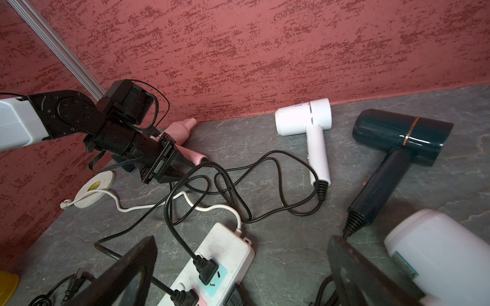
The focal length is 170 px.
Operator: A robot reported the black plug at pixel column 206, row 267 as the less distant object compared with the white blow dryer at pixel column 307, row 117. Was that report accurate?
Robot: Yes.
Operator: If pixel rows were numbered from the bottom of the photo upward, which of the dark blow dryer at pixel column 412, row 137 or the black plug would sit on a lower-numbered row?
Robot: The black plug.
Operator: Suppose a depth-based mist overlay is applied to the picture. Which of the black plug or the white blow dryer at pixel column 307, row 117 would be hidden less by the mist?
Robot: The black plug.
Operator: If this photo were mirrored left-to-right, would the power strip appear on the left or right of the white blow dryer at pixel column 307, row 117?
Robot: Right.
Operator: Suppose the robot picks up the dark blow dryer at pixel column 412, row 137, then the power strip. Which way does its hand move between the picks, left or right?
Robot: Left.
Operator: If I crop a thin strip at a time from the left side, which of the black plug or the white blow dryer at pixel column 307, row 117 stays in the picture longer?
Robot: The white blow dryer.
